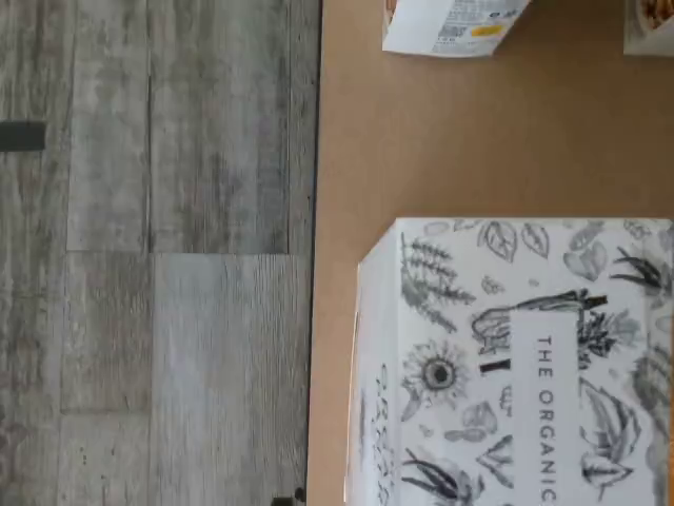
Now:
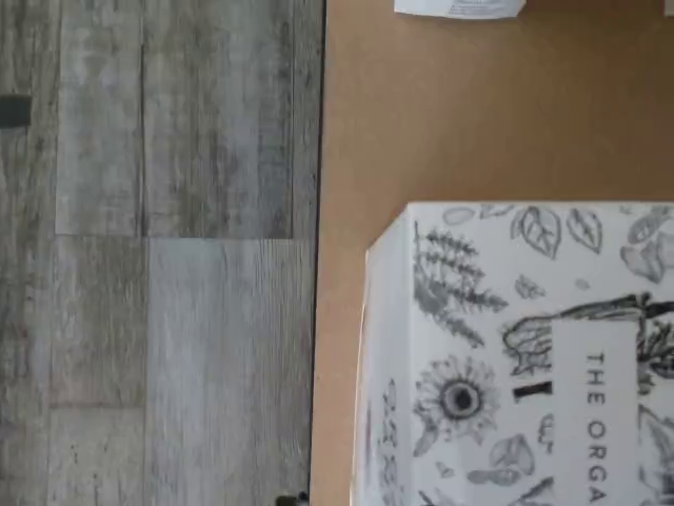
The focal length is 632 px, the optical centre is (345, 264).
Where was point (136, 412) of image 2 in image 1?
[142, 417]
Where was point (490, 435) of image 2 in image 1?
[462, 402]
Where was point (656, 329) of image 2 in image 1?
[592, 317]
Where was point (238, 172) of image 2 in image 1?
[238, 193]
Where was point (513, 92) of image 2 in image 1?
[489, 121]
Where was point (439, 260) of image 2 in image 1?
[421, 264]
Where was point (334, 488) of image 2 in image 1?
[329, 483]
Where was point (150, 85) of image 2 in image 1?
[157, 113]
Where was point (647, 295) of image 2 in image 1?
[585, 291]
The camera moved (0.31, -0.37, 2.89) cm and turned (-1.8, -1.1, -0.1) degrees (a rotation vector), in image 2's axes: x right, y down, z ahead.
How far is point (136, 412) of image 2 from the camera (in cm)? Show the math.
Same point in image 1: (142, 417)
Lens distortion: small
With the camera's turn undone = (142, 417) rotated by (1.8, 1.1, 0.1) degrees = (156, 395)
Shift in x = 156 − 136 = 20 px
Pixels from centre = 156 − 345 = -189 px
Depth = (focal length × move right − pixels from centre × move ahead) / shift = (632 × 0.31 − (-189) × 2.89) / 20 = (195.92 − (-546.21)) / 20 = 742.13 / 20 = 37.1 cm
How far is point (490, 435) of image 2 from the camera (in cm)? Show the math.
Same point in image 1: (462, 402)
Lens distortion: small
With the camera's turn undone = (462, 402) rotated by (1.8, 1.1, 0.1) degrees = (474, 382)
Shift in y = 382 − 435 = -53 px
Pixels from centre = 382 − 264 = 118 px
Depth = (focal length × move down − pixels from centre × move ahead) / shift = (632 × (-0.37) − 118 × 2.89) / (-53) = (-233.84 − 341.02) / (-53) = -574.86 / (-53) = 10.8 cm
